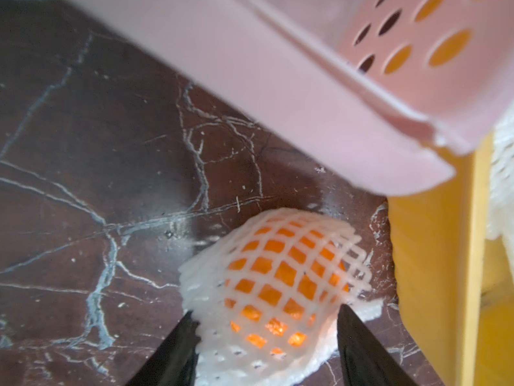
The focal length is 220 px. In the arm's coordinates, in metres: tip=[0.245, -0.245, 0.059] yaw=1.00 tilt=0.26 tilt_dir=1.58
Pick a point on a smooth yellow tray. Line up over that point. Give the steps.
Smooth yellow tray: at (465, 323)
Where the gripper would land: (252, 252)
Error right in the image ≈ 0.078 m
Error up in the image ≈ 0.001 m
Image right, in the arm's axes = (cos(yaw), sin(yaw)) = (cos(1.00), sin(1.00)) = (0.540, 0.841)
Image up, in the arm's axes = (-sin(yaw), cos(yaw)) = (-0.841, 0.540)
Move = error right · image right + error up · image up = 0.078 · (0.540, 0.841) + 0.001 · (-0.841, 0.540) = (0.041, 0.066) m
New position = tip + move = (0.245, -0.245) + (0.041, 0.066) = (0.286, -0.179) m
Distance to move = √(0.041² + 0.066²) = 0.078 m
Lined up to begin with (within 0.02 m)? 0.078 ≥ 0.02, so no
